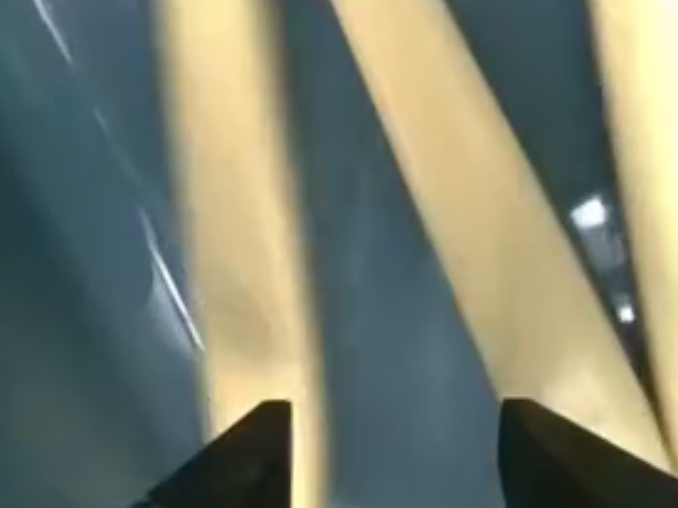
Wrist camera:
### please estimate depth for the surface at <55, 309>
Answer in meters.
0.132 m

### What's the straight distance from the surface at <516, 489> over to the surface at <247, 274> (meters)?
0.053 m

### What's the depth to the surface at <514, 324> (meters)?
0.122 m

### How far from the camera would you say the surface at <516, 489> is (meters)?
0.097 m

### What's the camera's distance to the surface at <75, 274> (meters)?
0.134 m

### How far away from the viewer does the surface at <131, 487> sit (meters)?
0.142 m

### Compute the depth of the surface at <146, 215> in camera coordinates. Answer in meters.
0.132 m

